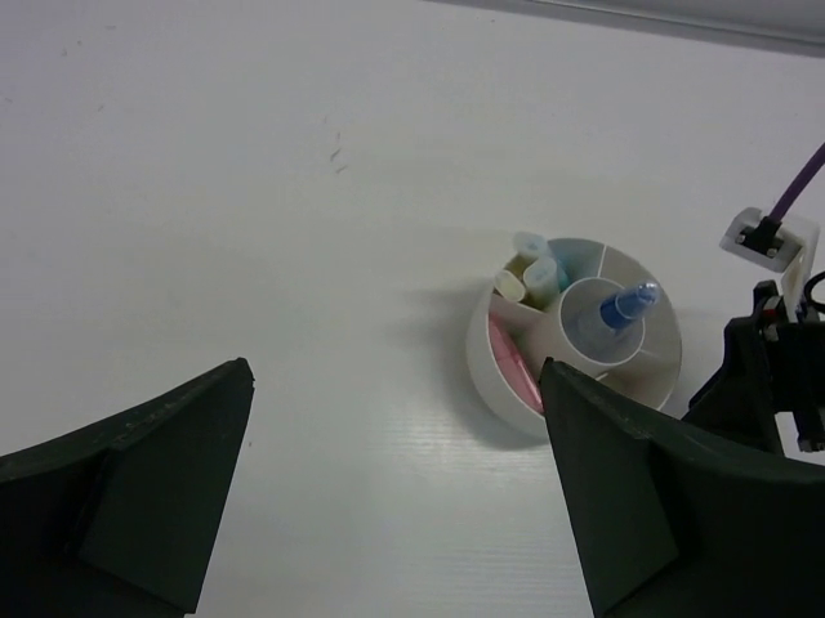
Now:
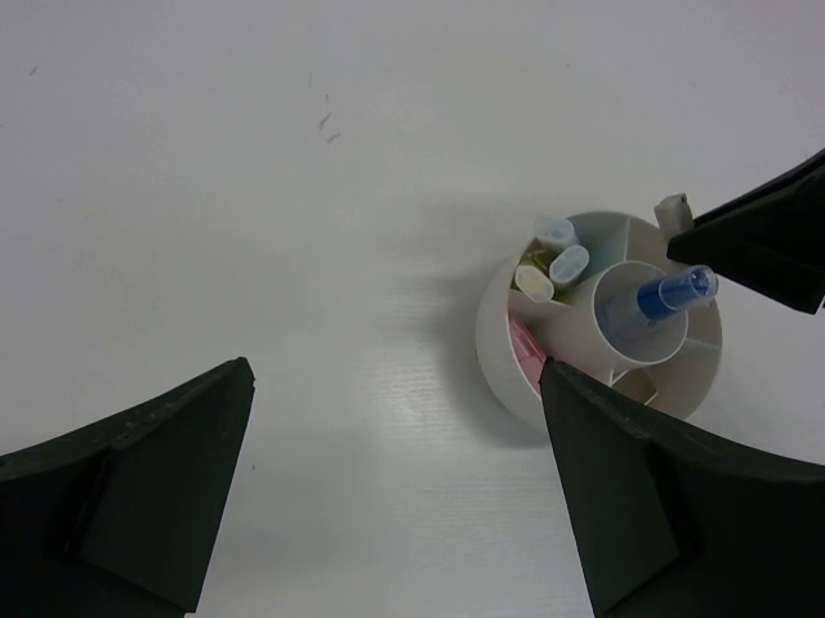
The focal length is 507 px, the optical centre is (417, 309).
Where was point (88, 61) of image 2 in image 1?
[140, 104]
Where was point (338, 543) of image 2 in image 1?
[328, 528]
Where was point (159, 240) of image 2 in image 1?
[188, 253]
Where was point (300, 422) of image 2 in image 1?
[301, 417]
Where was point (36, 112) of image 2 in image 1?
[95, 146]
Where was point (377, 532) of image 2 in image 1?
[364, 520]
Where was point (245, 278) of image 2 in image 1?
[260, 288]
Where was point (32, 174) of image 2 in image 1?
[87, 196]
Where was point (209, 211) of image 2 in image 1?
[232, 230]
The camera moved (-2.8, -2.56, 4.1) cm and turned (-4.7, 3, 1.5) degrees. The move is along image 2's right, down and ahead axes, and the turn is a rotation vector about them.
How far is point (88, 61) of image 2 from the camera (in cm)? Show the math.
Match in image 1: (140, 104)
Lens distortion: small
With the camera's turn undone = (140, 104) rotated by (4.7, -3, -1.5) degrees = (87, 55)
Shift in y = 55 - 61 = -6 px, too small to triangulate
Estimated depth ≈ 39.1 cm
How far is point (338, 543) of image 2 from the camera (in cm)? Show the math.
Match in image 1: (328, 528)
Lens distortion: small
With the camera's turn undone = (328, 528) rotated by (4.7, -3, -1.5) degrees = (309, 485)
Shift in y = 485 - 543 = -58 px
Pixels from centre = 485 - 309 = 176 px
Depth = (focal length · move down - pixels from centre · move ahead) / shift = (507 · (-2.56) - 176 · 4.1) / (-58) = (-1297.92 - 721.6) / (-58) = -2019.52 / (-58) = 34.8 cm
